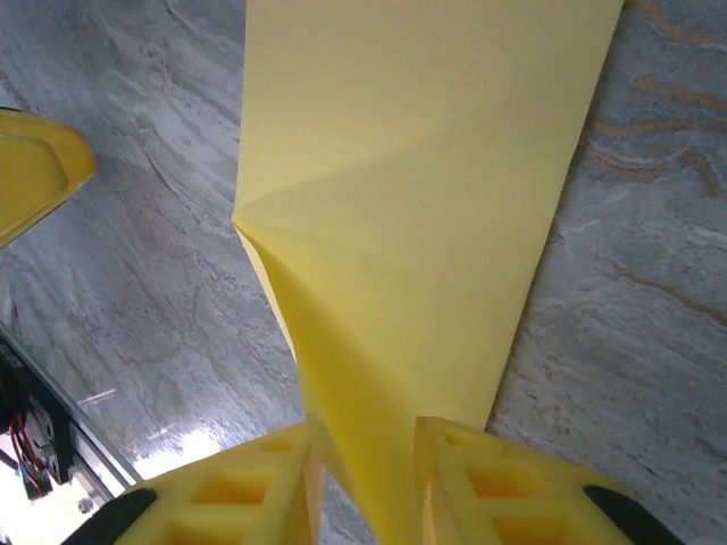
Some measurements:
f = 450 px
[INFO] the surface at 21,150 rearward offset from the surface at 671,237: 5 centimetres
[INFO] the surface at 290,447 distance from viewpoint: 8 centimetres
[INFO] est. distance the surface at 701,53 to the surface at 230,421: 18 centimetres
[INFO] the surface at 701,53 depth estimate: 7 centimetres
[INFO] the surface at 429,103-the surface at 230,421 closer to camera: the surface at 429,103
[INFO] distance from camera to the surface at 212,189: 15 centimetres
